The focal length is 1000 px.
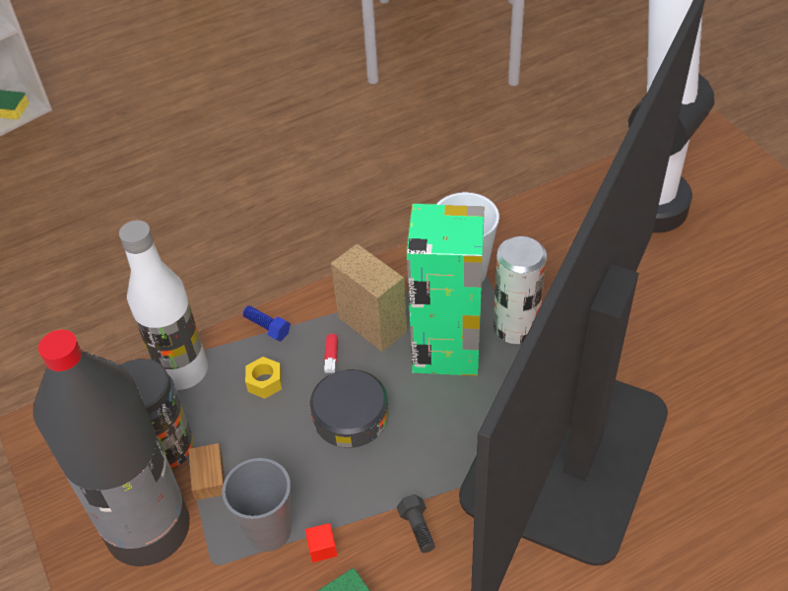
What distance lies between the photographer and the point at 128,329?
218.3cm

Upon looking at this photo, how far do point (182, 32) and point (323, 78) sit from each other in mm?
482

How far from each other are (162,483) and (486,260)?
18.45 inches

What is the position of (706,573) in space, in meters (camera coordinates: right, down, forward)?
(0.306, 0.272, 0.973)

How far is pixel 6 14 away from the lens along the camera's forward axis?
248.6 centimetres

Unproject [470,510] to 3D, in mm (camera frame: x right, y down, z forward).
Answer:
(78, 220, 1016)

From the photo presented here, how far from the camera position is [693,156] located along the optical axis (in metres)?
1.357

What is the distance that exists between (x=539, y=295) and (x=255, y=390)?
0.336 m

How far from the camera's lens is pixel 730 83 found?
2640 millimetres

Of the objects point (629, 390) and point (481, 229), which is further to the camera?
point (629, 390)

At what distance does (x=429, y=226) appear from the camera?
3.309 ft

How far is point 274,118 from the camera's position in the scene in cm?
262.5

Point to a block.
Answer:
(206, 471)

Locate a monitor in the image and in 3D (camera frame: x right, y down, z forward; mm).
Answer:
(581, 369), at (169, 67, 899)

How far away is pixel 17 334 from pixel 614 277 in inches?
66.12

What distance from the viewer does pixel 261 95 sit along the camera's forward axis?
2691 millimetres

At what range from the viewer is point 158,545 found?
98.3cm

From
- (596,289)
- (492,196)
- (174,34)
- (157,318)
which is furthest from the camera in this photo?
(174,34)

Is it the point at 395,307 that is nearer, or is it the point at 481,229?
the point at 481,229
